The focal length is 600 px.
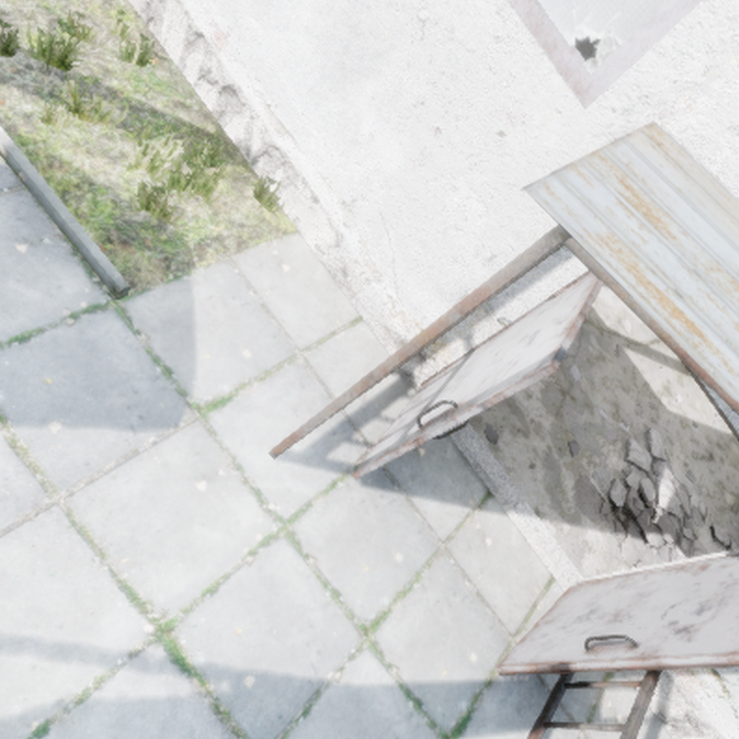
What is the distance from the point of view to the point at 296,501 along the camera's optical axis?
4.49 metres

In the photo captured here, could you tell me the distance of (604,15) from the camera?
12.0m

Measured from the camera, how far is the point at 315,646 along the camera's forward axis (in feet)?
13.5

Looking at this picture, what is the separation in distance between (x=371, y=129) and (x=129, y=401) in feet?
8.56

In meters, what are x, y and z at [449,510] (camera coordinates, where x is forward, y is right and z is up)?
(5.13, 0.72, -1.23)

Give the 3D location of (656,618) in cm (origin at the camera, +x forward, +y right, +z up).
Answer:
(390, 198, -171)

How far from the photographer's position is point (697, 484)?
275 inches

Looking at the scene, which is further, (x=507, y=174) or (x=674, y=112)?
(x=507, y=174)

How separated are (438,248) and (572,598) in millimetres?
3223

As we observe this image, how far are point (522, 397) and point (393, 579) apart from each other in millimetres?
2400

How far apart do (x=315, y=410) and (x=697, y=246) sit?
3.14 metres

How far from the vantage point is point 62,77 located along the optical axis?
196 inches

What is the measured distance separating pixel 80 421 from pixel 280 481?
4.47 feet

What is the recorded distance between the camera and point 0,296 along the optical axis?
13.4 ft

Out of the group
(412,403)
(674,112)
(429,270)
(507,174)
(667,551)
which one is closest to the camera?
(674,112)

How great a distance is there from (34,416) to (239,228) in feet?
7.29

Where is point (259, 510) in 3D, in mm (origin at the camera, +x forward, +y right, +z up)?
(4326, -750, -1003)

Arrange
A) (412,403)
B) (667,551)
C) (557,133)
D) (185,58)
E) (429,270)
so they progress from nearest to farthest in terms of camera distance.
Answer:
(557,133), (429,270), (412,403), (185,58), (667,551)

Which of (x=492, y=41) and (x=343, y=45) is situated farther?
(x=343, y=45)

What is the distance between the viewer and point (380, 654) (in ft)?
14.2

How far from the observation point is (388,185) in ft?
15.2

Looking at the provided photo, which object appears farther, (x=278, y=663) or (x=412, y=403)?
(x=412, y=403)

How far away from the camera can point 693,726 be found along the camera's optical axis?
5.11m
